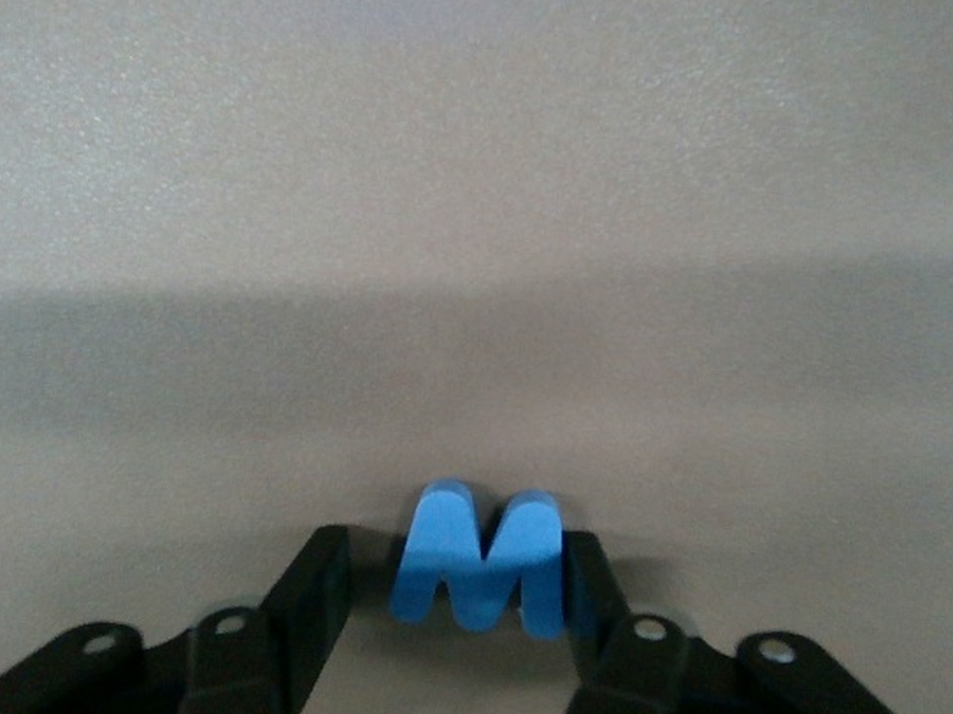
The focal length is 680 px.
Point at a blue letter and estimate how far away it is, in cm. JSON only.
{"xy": [443, 546], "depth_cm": 13.9}
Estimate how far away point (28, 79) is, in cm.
13.4
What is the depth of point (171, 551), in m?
0.15
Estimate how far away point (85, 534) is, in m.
0.15
